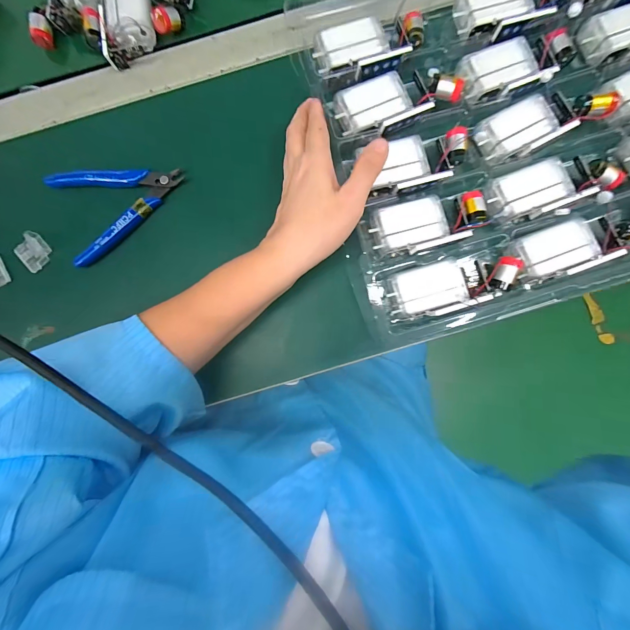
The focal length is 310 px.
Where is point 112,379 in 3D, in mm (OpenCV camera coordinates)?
(-131, 42, 200)

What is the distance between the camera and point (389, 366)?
452 mm

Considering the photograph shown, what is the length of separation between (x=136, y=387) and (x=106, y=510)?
0.07m

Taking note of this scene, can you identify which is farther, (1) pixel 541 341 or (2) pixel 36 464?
(1) pixel 541 341

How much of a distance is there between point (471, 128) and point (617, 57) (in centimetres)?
14.1

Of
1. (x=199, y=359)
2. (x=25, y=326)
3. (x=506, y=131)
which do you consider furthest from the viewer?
(x=25, y=326)

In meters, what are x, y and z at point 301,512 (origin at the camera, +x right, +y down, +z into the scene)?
(-0.007, 0.109, 0.172)

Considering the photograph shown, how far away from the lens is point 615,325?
111.2 centimetres

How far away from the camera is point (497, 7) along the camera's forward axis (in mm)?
268

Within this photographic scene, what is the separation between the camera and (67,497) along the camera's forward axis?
0.15 meters

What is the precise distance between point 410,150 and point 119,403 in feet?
0.96

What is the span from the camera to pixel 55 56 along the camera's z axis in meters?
0.31

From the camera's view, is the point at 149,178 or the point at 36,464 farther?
the point at 149,178

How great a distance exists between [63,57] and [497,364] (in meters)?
1.46

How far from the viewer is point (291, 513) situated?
0.17m

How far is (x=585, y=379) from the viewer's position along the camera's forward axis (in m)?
1.09

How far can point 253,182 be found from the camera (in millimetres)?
316

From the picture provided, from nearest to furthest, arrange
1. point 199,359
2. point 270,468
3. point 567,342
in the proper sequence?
point 270,468, point 199,359, point 567,342

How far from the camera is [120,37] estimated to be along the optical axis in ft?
0.93

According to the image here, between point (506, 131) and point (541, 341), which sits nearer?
point (506, 131)

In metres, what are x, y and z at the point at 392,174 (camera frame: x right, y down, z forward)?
(0.065, -0.118, 0.260)

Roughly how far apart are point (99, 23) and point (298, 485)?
42.0 centimetres

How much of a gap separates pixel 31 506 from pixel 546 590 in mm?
273
